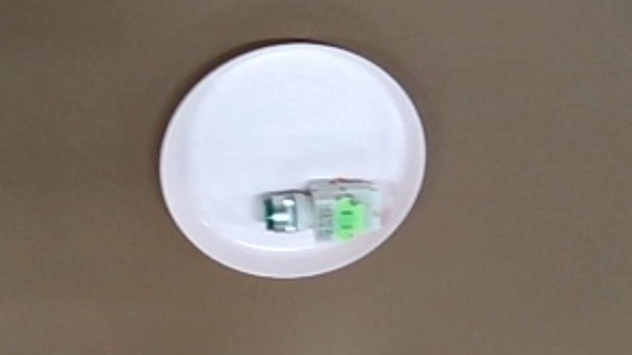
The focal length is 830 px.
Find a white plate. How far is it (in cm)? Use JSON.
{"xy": [292, 115], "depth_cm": 57.0}
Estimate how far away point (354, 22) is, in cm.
55.2
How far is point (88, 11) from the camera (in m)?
0.535
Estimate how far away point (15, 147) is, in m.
0.571
